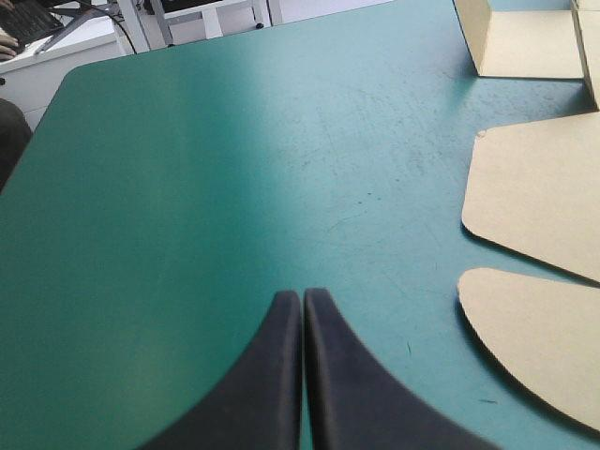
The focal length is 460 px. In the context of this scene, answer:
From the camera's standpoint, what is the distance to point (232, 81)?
1.975ft

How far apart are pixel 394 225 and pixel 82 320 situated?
248 mm

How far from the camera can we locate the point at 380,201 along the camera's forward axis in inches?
15.60

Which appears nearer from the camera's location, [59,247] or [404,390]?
[404,390]

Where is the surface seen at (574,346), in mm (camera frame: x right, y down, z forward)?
(165, 86, 279)

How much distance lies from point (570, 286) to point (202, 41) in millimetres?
598

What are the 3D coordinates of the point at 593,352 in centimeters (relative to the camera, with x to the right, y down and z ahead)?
(17.4, 8.9, 27.4)

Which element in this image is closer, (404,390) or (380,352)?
(404,390)

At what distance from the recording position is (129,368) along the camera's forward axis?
0.310 m

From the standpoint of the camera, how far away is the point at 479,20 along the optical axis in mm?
569

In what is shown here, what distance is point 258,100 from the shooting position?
21.90 inches

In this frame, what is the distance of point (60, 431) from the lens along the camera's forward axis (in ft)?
0.933

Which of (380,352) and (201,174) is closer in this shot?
(380,352)

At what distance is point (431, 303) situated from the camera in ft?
1.032

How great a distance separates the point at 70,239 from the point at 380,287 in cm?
27.5

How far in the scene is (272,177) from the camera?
1.451ft

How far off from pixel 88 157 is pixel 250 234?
0.240m
